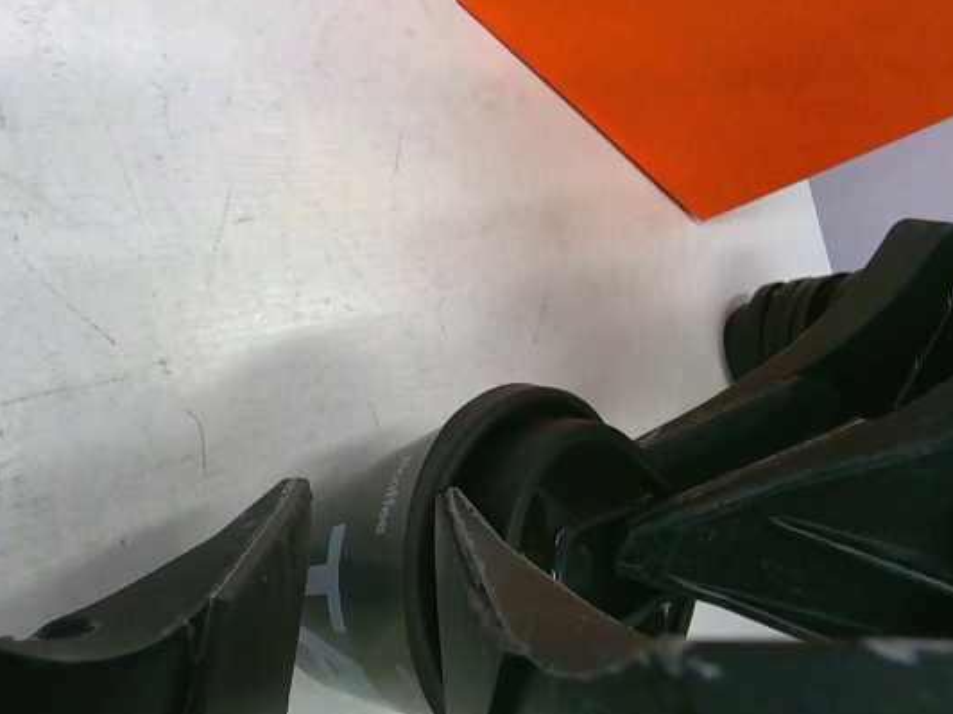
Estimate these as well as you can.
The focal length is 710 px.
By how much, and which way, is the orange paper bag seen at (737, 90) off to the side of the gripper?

About 16.7 centimetres to the right.

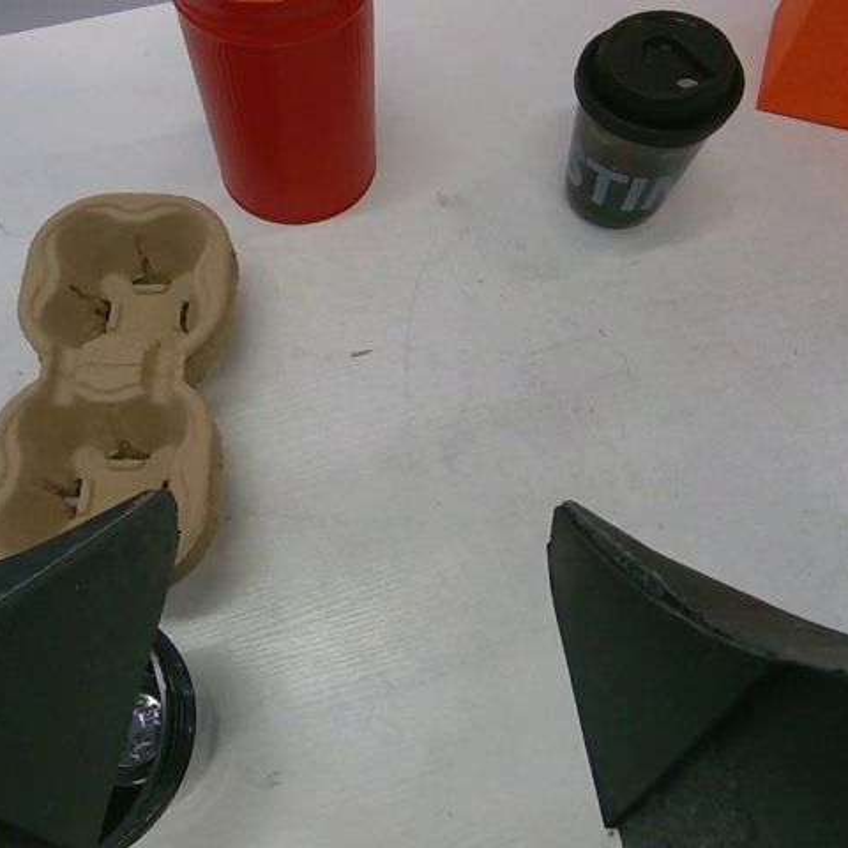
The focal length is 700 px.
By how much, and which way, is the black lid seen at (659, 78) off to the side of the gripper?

About 14.5 centimetres to the right.

